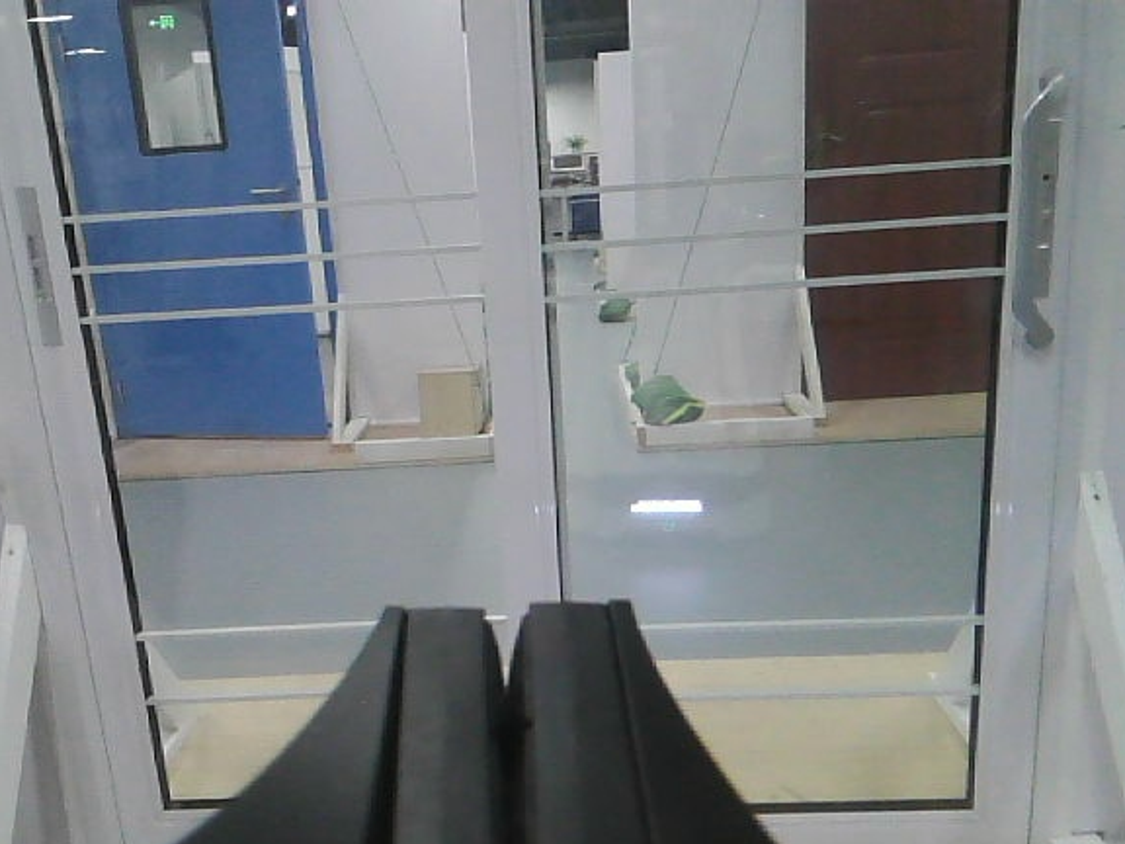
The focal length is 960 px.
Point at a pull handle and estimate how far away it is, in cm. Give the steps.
Pixel: (1043, 116)
Edges: (1031, 346), (1044, 77)
Size in the image = sqrt((1044 - 1031)^2 + (346 - 77)^2) = 269 px
Physical size ≈ 32.0 cm
Distance = focal length * physical size / size in the image = 960 * 32.0 / 269 = 114.2 cm
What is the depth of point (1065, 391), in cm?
124.3
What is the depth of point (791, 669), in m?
1.375
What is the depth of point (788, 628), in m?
1.359
